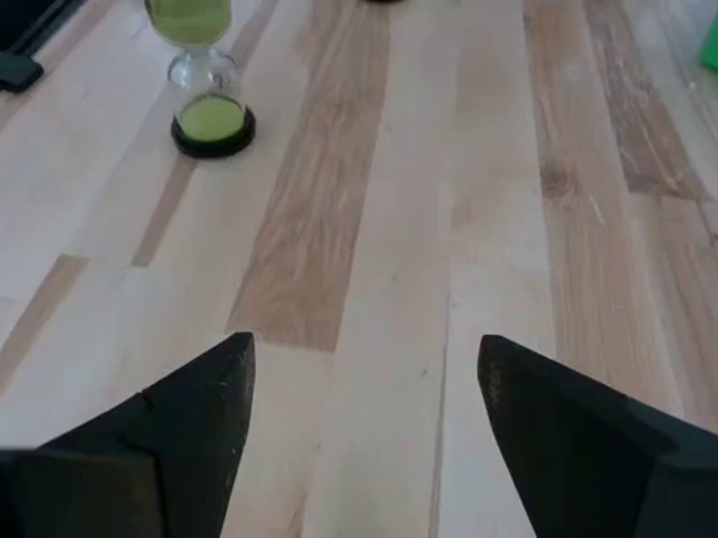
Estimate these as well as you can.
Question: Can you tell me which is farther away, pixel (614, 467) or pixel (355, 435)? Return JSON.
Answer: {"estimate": "pixel (355, 435)"}

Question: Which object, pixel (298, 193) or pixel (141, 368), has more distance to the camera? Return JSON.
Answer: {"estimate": "pixel (298, 193)"}

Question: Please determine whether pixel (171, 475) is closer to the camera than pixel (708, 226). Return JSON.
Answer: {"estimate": true}

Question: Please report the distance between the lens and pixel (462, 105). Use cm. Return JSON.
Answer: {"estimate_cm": 29.1}

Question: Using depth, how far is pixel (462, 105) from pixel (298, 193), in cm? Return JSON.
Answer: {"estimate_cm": 11.8}

